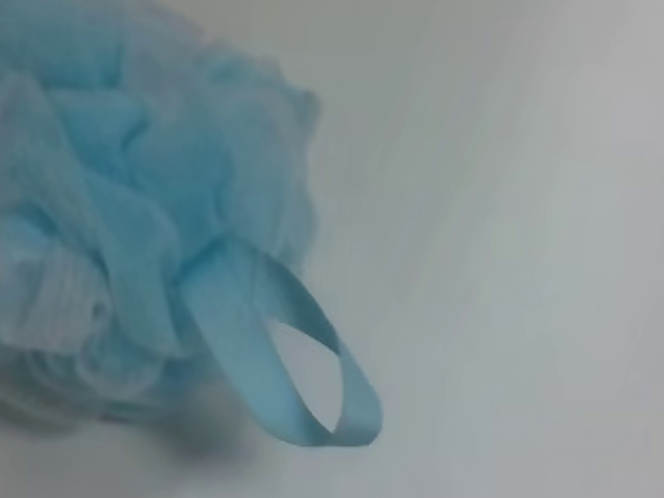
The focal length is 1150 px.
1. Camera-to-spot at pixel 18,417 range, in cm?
27.4 centimeters
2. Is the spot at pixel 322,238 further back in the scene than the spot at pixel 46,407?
Yes
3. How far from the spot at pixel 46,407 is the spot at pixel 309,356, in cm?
6.7 centimeters
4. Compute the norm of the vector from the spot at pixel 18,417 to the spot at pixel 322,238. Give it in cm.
9.0 centimeters
